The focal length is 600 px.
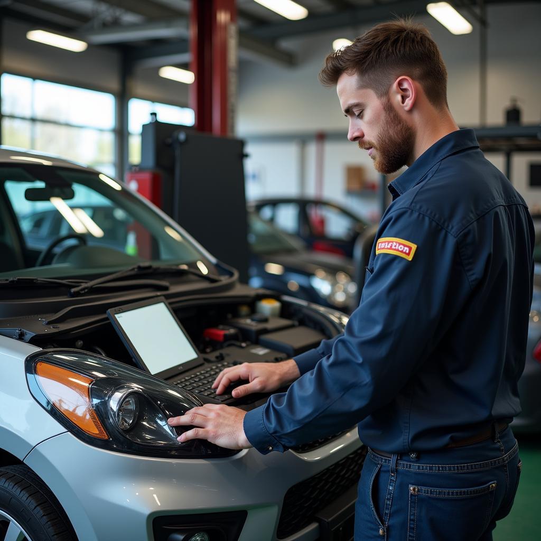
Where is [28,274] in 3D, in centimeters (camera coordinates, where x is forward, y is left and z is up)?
(211, 86, -2)

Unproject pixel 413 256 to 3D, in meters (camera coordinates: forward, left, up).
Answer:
(1.16, -0.28, 0.03)

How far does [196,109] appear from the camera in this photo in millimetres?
5297

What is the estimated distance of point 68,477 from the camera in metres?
1.40

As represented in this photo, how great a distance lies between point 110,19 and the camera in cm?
1081

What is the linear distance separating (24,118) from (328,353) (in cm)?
1130

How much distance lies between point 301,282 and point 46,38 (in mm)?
7482

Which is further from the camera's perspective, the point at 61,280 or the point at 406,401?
the point at 61,280

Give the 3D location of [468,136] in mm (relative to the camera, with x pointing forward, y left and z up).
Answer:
(1312, -436, 295)

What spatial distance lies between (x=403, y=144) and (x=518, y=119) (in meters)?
5.78

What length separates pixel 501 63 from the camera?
11.9 metres

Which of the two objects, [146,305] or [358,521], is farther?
[146,305]

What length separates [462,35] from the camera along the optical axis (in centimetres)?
1200

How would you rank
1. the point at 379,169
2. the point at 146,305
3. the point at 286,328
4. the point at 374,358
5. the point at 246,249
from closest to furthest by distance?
1. the point at 374,358
2. the point at 379,169
3. the point at 146,305
4. the point at 286,328
5. the point at 246,249

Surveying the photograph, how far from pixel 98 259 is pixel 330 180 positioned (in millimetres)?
12608

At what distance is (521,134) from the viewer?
4.68m

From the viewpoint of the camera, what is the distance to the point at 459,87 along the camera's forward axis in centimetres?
1248

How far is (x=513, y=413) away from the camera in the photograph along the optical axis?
4.34 ft

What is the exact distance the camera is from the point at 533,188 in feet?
37.8

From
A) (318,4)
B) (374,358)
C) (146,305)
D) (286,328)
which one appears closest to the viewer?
(374,358)

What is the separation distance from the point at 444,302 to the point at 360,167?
1313cm

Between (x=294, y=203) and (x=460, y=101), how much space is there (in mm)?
6957
